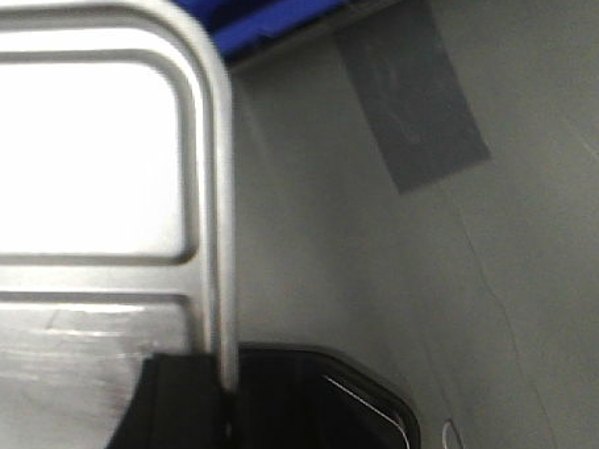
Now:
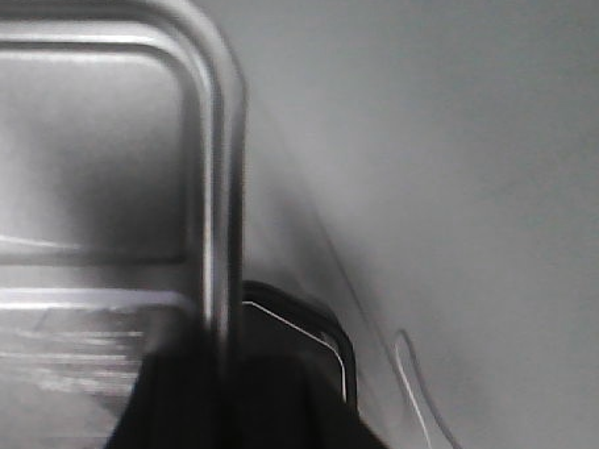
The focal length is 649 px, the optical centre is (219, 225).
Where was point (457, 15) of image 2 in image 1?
[559, 99]
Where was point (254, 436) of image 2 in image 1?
on the gripper
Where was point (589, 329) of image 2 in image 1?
out of view
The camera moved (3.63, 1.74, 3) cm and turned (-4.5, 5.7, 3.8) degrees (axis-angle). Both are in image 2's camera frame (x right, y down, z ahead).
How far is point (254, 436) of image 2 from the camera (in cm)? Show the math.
Match in image 1: it moves with the camera, so can't triangulate
Estimated depth ≈ 9.0 cm
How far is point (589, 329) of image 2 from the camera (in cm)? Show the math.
Match in image 1: out of view, so can't triangulate
Estimated depth ≈ 94.3 cm
